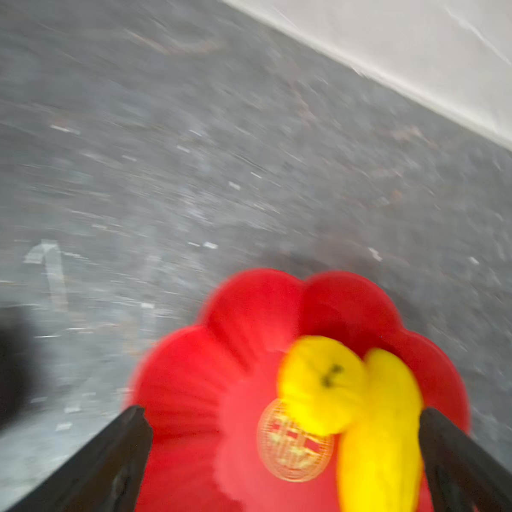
Q: Across the image, toward the red flower-shaped fruit bowl at pixel [234, 457], which way does the yellow fruit at pixel [321, 374] need to go? Left or right?
A: left
Q: Based on the image, is the yellow fruit at pixel [321, 374] more than 3.8 centimetres across? Answer yes or no.
A: Yes
Q: Vertically in the image, from the yellow fruit at pixel [321, 374] to the red flower-shaped fruit bowl at pixel [234, 457]: up or down?
A: down
